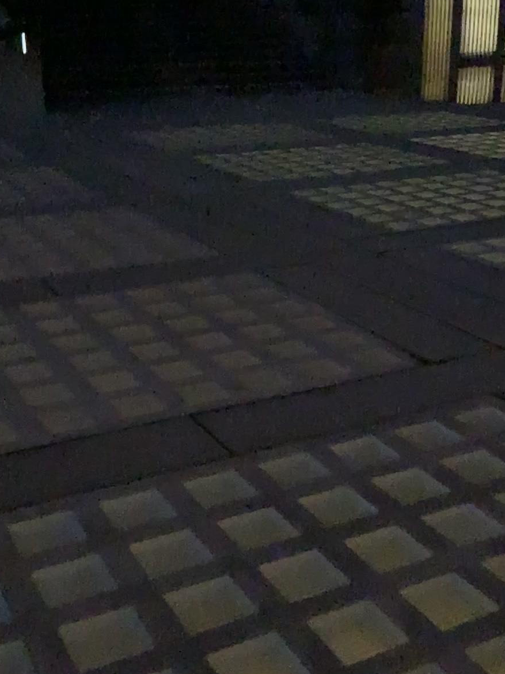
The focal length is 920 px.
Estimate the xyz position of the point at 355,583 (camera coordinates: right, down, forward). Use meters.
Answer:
(0.27, 0.64, 2.36)

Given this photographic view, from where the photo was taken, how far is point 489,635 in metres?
2.14

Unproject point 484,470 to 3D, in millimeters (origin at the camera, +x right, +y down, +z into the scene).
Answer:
(752, 432, 2925)

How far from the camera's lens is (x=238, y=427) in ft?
10.7

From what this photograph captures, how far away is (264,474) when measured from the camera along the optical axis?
9.62 ft

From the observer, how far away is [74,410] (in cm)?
343

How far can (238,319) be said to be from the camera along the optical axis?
4370 mm

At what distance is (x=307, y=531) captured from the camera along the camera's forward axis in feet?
8.59

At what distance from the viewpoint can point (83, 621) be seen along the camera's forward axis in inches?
87.6

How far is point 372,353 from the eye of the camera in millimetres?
3922

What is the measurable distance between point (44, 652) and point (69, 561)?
1.28 feet

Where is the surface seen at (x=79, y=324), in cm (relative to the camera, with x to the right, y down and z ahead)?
(-81, -6, 434)

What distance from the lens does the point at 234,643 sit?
2132 mm
